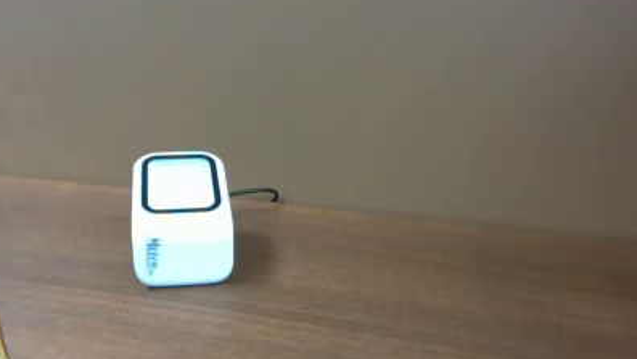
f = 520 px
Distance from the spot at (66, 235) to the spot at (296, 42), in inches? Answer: about 12.8 inches
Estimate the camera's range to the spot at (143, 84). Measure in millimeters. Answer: about 612 millimeters
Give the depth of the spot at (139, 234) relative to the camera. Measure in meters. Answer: about 0.439 meters
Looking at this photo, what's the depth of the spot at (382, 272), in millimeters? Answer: about 515 millimeters
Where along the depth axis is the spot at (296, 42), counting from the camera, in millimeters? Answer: about 581 millimeters
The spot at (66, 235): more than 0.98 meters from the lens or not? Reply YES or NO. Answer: NO
